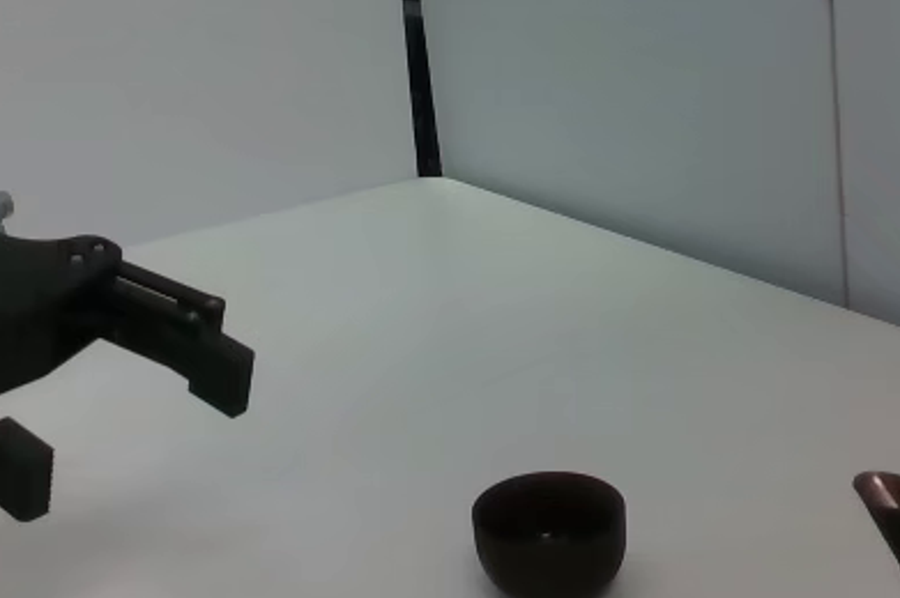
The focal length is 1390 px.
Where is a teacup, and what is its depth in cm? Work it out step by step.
Position in the image: (548, 534)
Edges: (475, 541), (624, 541)
Apparent size = 624 - 475 = 149 px
Physical size: about 4.8 cm
Distance = focal length * physical size / apparent size = 1390 * 4.8 / 149 = 44.8 cm
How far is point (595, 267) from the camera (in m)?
0.791
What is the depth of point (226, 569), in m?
0.501
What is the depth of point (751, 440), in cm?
56.2
